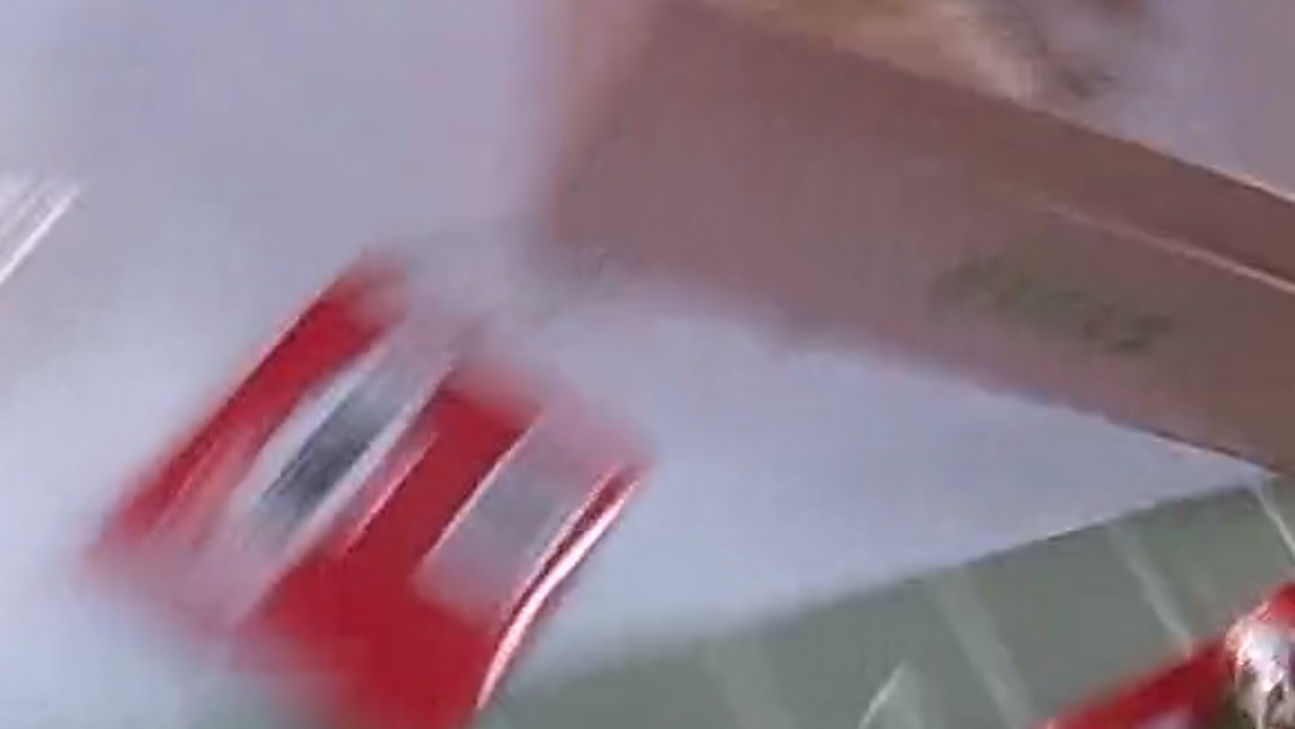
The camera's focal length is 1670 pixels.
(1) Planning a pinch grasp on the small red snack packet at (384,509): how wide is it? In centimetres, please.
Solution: ~6.0 cm.
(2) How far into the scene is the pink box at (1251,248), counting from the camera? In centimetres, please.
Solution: ~28.6 cm.
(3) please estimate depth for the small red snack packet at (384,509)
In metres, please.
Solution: ~0.259 m.
